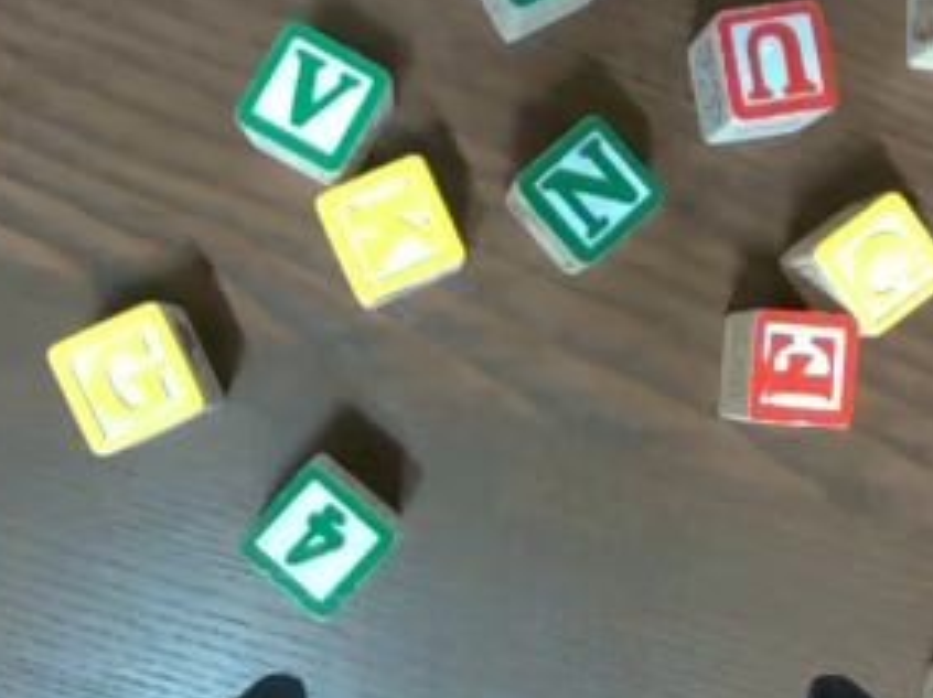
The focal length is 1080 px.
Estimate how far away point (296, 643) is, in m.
0.30
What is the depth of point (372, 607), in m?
0.30
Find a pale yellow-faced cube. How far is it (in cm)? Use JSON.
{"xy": [385, 210], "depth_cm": 27.5}
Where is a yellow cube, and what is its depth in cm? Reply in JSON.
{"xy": [133, 375], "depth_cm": 26.7}
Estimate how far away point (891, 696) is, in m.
0.32
